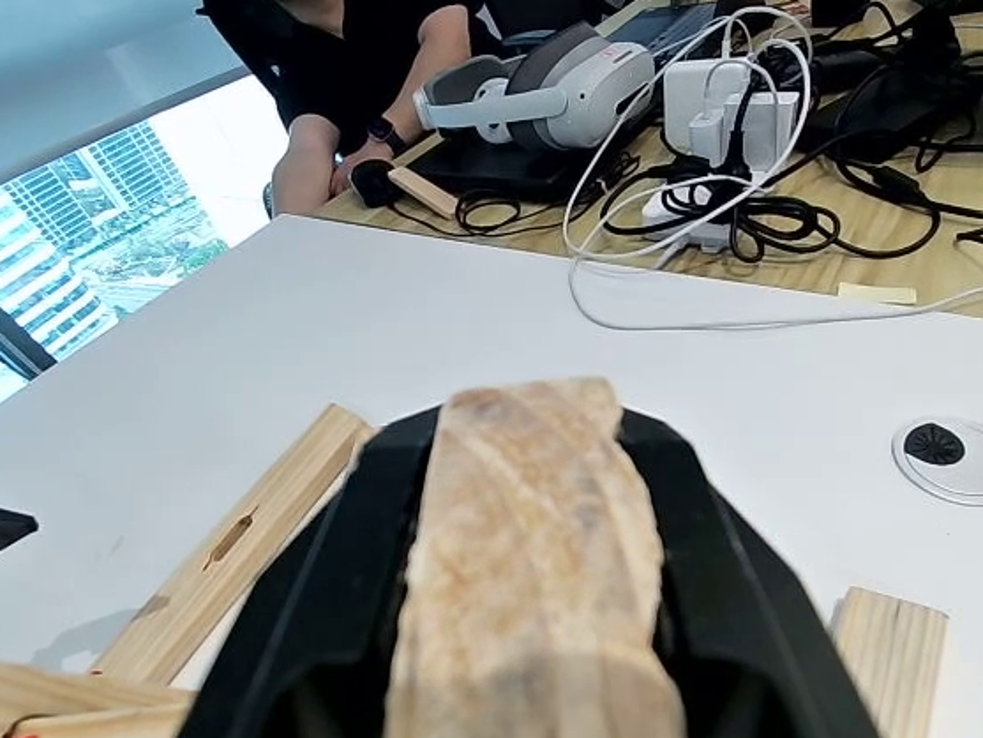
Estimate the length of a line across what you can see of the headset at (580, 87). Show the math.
Physical span ≈ 22.9 cm
Opposite edges: (456, 128), (654, 63)
Span in the image = √((654 − 456)² + (128 − 63)²) = 208 px
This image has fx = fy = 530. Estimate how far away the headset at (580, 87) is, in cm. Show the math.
Distance from the camera = focal length × physical span ÷ span in the image = 530 × 22.9 ÷ 208 = 58.4 cm
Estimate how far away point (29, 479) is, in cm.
39.8
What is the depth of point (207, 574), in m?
0.296
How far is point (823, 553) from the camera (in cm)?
23.8
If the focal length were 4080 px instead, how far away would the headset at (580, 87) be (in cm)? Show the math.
Distance from the camera = focal length × physical span ÷ span in the image = 4080 × 22.9 ÷ 208 = 449.2 cm
